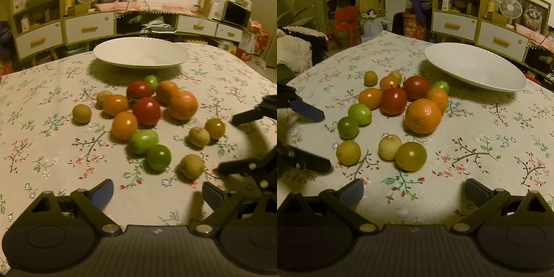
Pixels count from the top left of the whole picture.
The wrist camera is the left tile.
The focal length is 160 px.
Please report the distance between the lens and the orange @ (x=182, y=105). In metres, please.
0.202 metres.
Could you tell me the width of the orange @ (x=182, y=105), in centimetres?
4.0 centimetres.
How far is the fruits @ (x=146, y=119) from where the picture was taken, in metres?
0.199 metres.
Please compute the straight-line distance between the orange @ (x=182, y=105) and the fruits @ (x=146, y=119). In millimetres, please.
52 millimetres.
